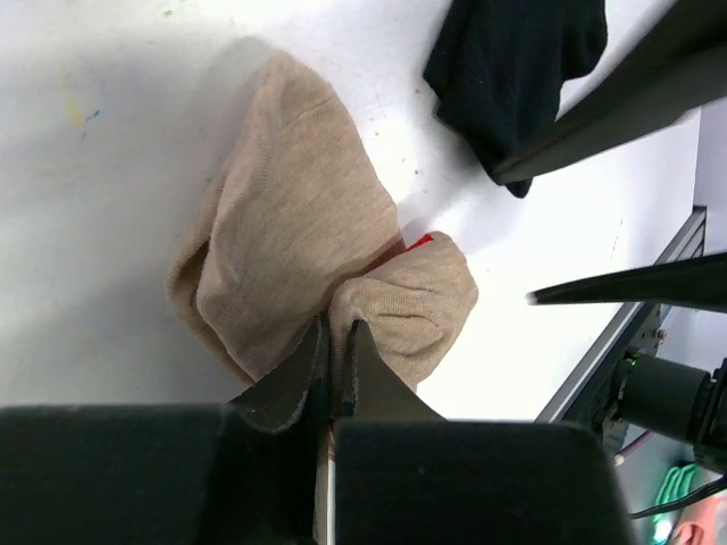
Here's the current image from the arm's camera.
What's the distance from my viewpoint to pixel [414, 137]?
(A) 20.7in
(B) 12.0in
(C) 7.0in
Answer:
(C) 7.0in
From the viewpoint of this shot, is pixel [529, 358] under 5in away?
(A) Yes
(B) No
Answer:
(B) No
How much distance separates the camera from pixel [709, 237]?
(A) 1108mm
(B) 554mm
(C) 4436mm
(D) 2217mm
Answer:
(B) 554mm
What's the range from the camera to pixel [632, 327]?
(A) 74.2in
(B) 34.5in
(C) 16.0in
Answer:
(C) 16.0in
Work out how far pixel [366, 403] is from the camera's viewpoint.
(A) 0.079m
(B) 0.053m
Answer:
(A) 0.079m
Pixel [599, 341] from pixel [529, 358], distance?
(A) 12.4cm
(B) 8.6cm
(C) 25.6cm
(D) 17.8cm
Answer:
(A) 12.4cm
